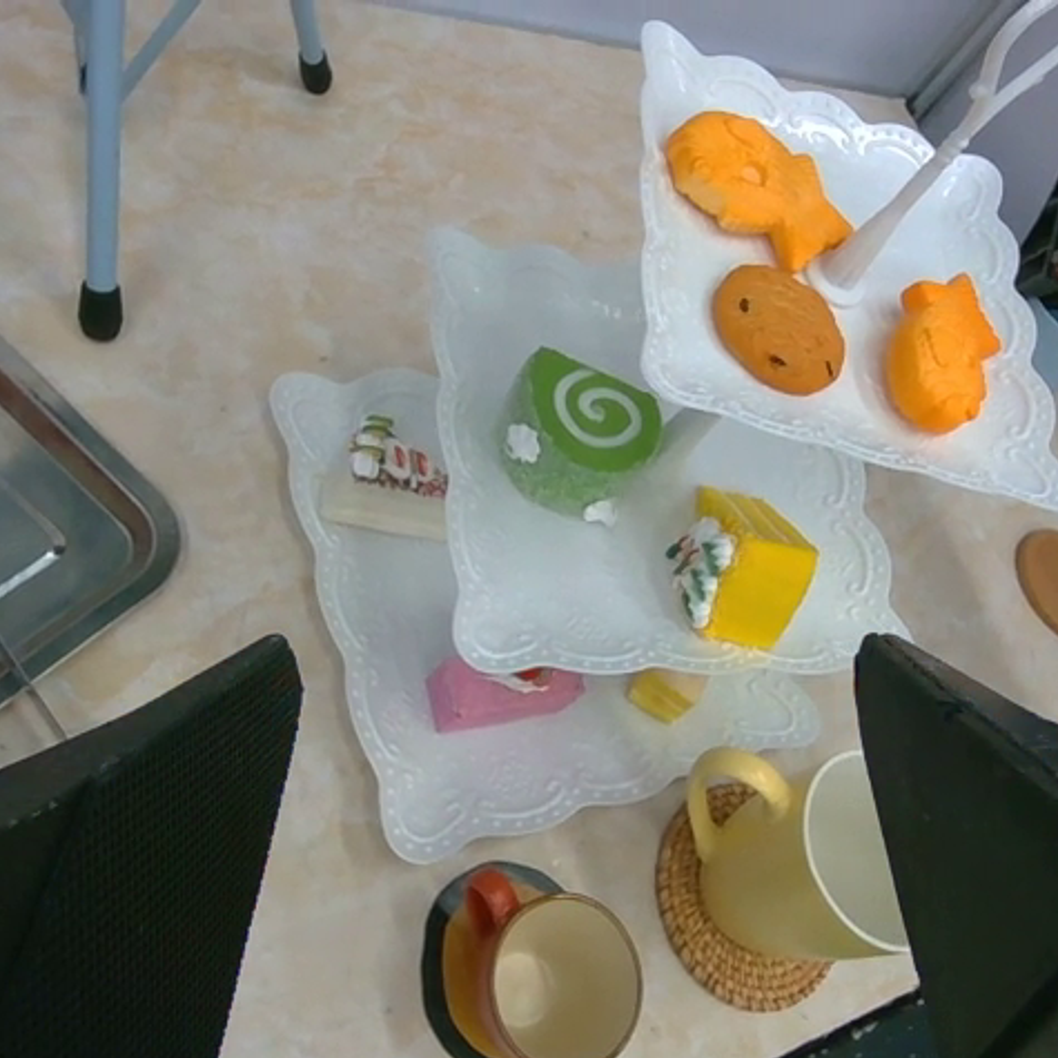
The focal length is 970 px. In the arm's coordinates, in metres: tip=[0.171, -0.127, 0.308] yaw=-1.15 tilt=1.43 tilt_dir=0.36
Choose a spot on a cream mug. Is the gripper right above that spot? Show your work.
Cream mug: at (794, 863)
Where the gripper would land: (269, 938)
Offset right in the picture ≈ 0.184 m
Offset up in the picture ≈ 0.027 m
Picture right, in the arm's axes = (cos(yaw), sin(yaw)) = (cos(-1.15), sin(-1.15)) = (0.408, -0.913)
Picture up, in the arm's axes = (-sin(yaw), cos(yaw)) = (0.913, 0.408)
Move = offset right · picture right + offset up · picture up = 0.184 · (0.408, -0.913) + 0.027 · (0.913, 0.408) = (0.100, -0.157) m
New position = tip + move = (0.171, -0.127) + (0.100, -0.157) = (0.271, -0.284) m
Length of the move = √(0.100² + (-0.157)²) = 0.186 m
Lined up (within 0.02 m)? 0.186 ≥ 0.02, so no
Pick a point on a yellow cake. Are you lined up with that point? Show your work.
Yellow cake: at (740, 557)
Where the gripper would land: (269, 938)
Offset right in the picture ≈ 0.119 m
Offset up in the picture ≈ 0.111 m
Picture right, in the arm's axes = (cos(yaw), sin(yaw)) = (cos(-1.15), sin(-1.15)) = (0.408, -0.913)
Picture up, in the arm's axes = (-sin(yaw), cos(yaw)) = (0.913, 0.408)
Move = offset right · picture right + offset up · picture up = 0.119 · (0.408, -0.913) + 0.111 · (0.913, 0.408) = (0.150, -0.063) m
New position = tip + move = (0.171, -0.127) + (0.150, -0.063) = (0.321, -0.190) m
Length of the move = √(0.150² + (-0.063)²) = 0.163 m
Lined up (within 0.02 m)? 0.163 ≥ 0.02, so no
